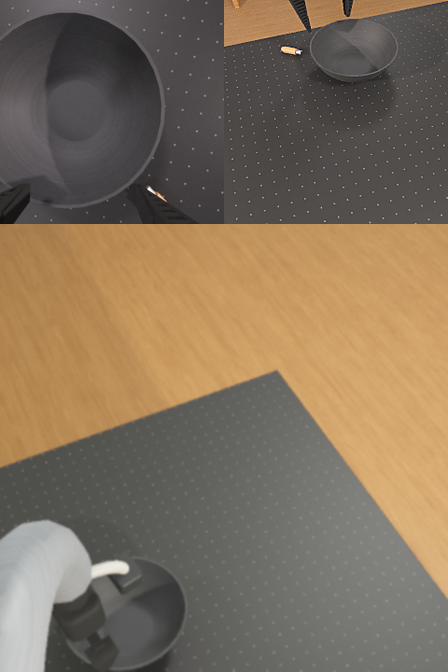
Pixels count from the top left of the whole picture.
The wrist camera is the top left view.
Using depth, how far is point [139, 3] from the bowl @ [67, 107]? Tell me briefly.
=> Straight line: 0.151 m.
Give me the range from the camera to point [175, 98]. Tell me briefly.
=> About 0.209 m from the camera.
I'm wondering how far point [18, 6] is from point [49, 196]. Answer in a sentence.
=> My estimate is 0.230 m.
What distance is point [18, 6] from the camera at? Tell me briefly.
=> Maybe 0.211 m.
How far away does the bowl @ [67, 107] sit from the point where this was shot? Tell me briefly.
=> About 0.204 m.
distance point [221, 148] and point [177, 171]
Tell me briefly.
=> roughly 0.056 m
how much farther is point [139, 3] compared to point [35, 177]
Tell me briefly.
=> 0.043 m farther.
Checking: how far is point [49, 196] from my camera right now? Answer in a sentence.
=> It's about 0.154 m away.
